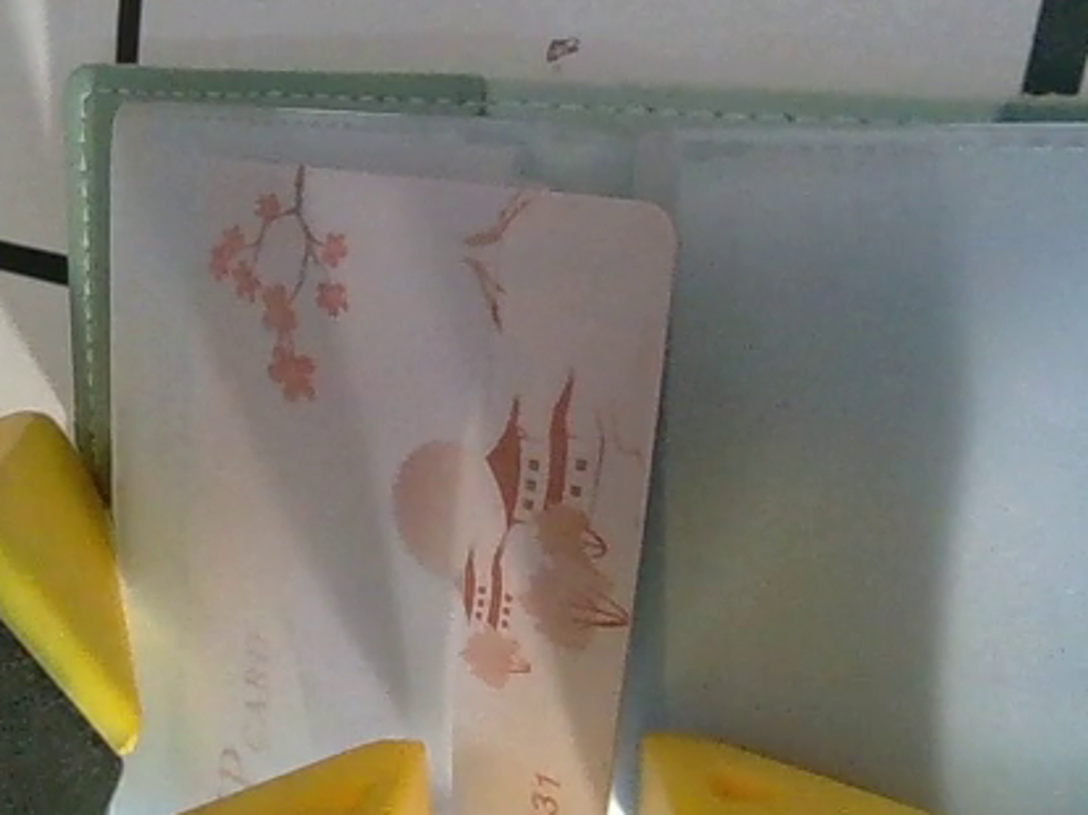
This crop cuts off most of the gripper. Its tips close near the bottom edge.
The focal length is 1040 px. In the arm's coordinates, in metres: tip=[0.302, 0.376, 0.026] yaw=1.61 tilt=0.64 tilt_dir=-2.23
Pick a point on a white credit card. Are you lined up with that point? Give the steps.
White credit card: pixel (547, 558)
Going straight down, the gripper lands at: (545, 778)
Offset right in the picture ≈ 0.001 m
Offset up in the picture ≈ 0.021 m
Picture right, in the arm's axes = (cos(yaw), sin(yaw)) = (cos(1.61), sin(1.61)) = (-0.039, 0.999)
Picture up, in the arm's axes = (-sin(yaw), cos(yaw)) = (-0.999, -0.039)
Move = offset right × picture right + offset up × picture up = 0.001 × (-0.039, 0.999) + 0.021 × (-0.999, -0.039) = (-0.021, 0.000) m
Target = tip + move = (0.302, 0.376) + (-0.021, 0.000) = (0.281, 0.376) m
Length of the move = √((-0.021)² + 0.000²) = 0.021 m
Lined up (within 0.02 m)? 0.021 ≥ 0.02, so no
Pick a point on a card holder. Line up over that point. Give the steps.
Card holder: pixel (981, 506)
Going straight down, the gripper lands at: (545, 778)
Offset right in the picture ≈ 0.036 m
Offset up in the picture ≈ 0.028 m
Picture right, in the arm's axes = (cos(yaw), sin(yaw)) = (cos(1.61), sin(1.61)) = (-0.039, 0.999)
Picture up, in the arm's axes = (-sin(yaw), cos(yaw)) = (-0.999, -0.039)
Move = offset right × picture right + offset up × picture up = 0.036 × (-0.039, 0.999) + 0.028 × (-0.999, -0.039) = (-0.029, 0.035) m
Target = tip + move = (0.302, 0.376) + (-0.029, 0.035) = (0.273, 0.411) m
Length of the move = √((-0.029)² + 0.035²) = 0.045 m
Lined up already (within 0.02 m)? 0.045 ≥ 0.02, so no
